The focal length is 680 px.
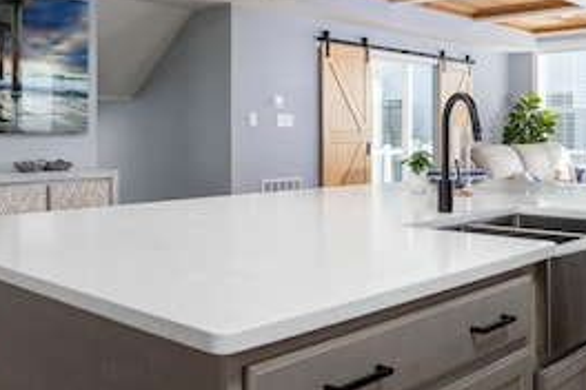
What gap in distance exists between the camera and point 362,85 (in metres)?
7.23

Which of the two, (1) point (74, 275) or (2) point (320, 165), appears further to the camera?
(2) point (320, 165)

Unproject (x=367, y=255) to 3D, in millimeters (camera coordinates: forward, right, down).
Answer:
(1485, 160, 127)

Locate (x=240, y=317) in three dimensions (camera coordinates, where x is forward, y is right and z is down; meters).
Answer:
(1.00, -0.07, 0.17)

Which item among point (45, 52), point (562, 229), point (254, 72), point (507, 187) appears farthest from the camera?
point (254, 72)

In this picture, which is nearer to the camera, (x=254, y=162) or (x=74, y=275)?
(x=74, y=275)

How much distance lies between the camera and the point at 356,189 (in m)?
3.06

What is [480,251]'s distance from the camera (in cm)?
153

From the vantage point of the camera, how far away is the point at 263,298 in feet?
3.66

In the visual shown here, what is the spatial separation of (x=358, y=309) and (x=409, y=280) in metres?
0.17

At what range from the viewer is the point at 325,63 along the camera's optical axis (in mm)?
6723

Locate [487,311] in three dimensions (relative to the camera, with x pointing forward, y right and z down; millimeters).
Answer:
(1448, 405, 238)

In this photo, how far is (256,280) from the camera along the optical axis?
125 cm

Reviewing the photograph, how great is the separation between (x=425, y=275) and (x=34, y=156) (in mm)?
4233

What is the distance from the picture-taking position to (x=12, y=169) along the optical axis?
4.78m

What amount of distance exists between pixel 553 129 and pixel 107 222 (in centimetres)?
844

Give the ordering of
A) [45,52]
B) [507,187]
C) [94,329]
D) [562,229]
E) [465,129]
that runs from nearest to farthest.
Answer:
[94,329]
[562,229]
[507,187]
[45,52]
[465,129]

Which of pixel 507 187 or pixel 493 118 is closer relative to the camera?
pixel 507 187

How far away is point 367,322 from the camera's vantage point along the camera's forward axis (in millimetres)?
1183

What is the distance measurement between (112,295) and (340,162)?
6000 mm

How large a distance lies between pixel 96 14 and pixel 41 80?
2.88 feet

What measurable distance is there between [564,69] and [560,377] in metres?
8.49

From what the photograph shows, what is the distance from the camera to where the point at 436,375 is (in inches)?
52.0
